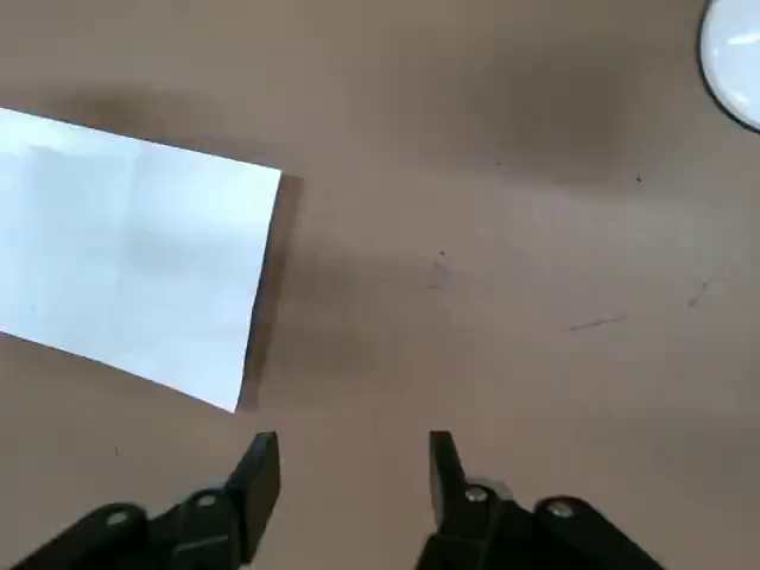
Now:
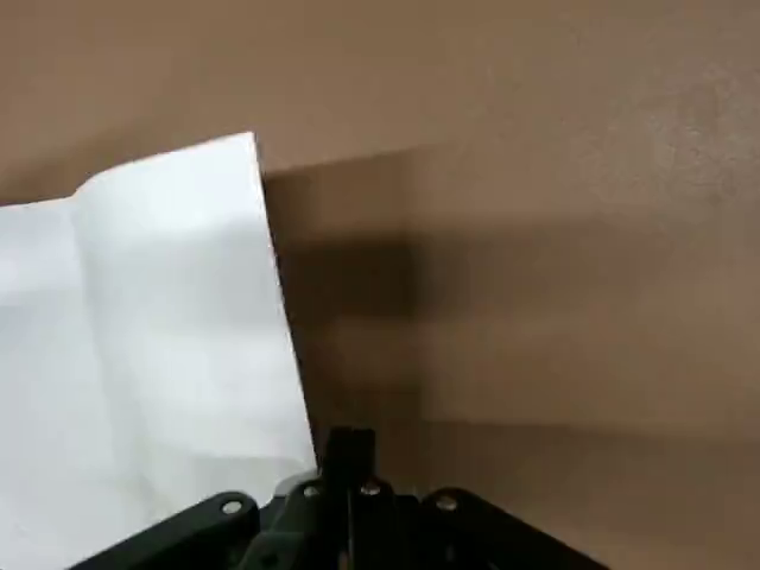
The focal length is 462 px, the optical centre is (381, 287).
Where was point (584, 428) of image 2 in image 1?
[337, 301]
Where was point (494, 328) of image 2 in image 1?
[317, 257]
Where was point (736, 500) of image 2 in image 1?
[376, 333]
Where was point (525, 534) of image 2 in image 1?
on the gripper
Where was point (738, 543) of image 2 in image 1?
[373, 348]
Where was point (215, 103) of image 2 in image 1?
[231, 132]
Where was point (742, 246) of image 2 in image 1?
[397, 250]
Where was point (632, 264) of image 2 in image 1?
[366, 247]
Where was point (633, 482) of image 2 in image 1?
[348, 324]
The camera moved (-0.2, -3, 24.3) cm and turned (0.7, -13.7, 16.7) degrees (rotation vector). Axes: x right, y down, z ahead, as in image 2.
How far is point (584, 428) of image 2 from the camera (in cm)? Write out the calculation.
Match in image 1: (337, 301)
Lens distortion: small
Without the rotation = (337, 301) rotated by (-0.7, 13.7, -16.7) degrees = (453, 303)
Parallax in x = 453 - 584 = -131 px
Pixels from centre = 453 - 381 = 72 px
Depth = (focal length × move right - pixels from centre × move ahead) / parallax = (462 × (-0.2) - 72 × 24.3) / (-131) = (-92.4 - 1749.6) / (-131) = -1842 / (-131) = 14.1 cm
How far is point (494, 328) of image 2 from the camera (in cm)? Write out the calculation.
Match in image 1: (317, 257)
Lens distortion: small
Without the rotation = (317, 257) rotated by (-0.7, 13.7, -16.7) degrees = (421, 266)
Parallax in x = 421 - 494 = -73 px
Pixels from centre = 421 - 381 = 40 px
Depth = (focal length × move right - pixels from centre × move ahead) / parallax = (462 × (-0.2) - 40 × 24.3) / (-73) = (-92.4 - 972) / (-73) = -1064.4 / (-73) = 14.6 cm
